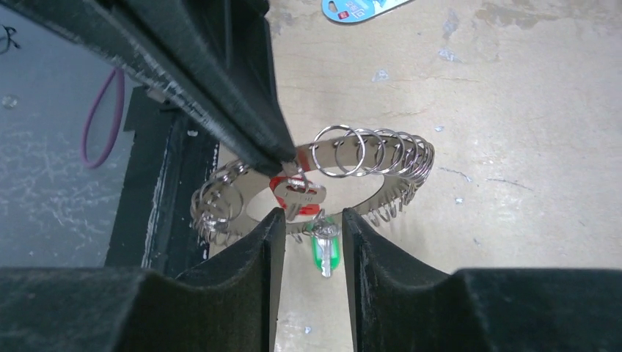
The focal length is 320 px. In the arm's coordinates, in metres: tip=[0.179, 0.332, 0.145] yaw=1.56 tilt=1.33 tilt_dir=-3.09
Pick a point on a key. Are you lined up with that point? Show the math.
Key: at (298, 198)
Where the gripper would land, going straight down: (354, 262)
Error right in the image ≈ -0.010 m
Error up in the image ≈ 0.012 m
Image right, in the arm's axes = (cos(yaw), sin(yaw)) = (cos(1.56), sin(1.56)) = (0.011, 1.000)
Image up, in the arm's axes = (-sin(yaw), cos(yaw)) = (-1.000, 0.011)
Move = error right × image right + error up × image up = -0.010 × (0.011, 1.000) + 0.012 × (-1.000, 0.011) = (-0.012, -0.010) m
New position = tip + move = (0.179, 0.332) + (-0.012, -0.010) = (0.167, 0.322) m
Length of the move = √((-0.012)² + (-0.010)²) = 0.016 m
Lined up (within 0.02 m)? 0.016 < 0.02, so yes
